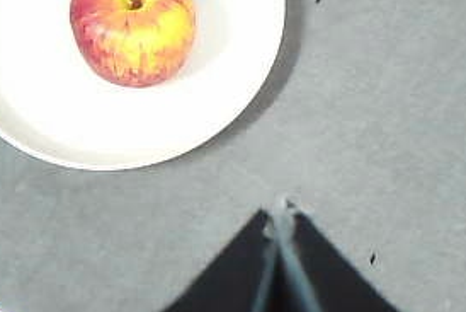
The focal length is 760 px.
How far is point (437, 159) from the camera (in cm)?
45.2
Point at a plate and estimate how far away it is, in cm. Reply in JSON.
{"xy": [26, 79], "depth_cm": 45.9}
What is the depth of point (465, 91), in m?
0.47
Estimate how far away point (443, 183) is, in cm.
44.7
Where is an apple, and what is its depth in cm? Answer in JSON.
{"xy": [131, 4], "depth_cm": 42.3}
